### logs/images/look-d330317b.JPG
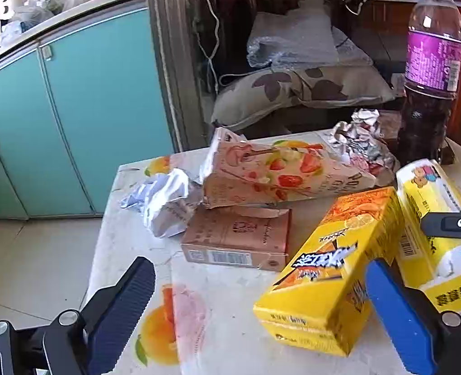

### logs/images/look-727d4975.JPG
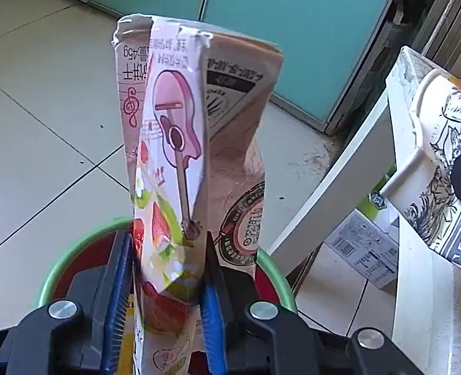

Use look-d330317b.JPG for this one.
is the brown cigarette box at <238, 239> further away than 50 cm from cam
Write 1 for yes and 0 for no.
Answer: 0
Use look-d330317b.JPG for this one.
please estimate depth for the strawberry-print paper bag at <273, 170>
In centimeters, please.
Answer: 22.2
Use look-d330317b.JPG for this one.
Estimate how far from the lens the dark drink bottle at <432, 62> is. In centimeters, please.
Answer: 19.3
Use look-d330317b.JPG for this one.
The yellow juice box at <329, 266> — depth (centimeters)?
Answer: 14.9
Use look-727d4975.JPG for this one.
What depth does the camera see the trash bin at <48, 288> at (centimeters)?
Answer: 27.3
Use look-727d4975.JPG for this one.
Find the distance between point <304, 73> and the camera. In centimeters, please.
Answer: 83.0
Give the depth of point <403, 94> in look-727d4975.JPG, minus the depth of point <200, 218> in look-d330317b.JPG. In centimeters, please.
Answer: 5.1
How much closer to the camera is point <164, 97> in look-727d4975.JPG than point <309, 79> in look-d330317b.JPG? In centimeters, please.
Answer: 56.7
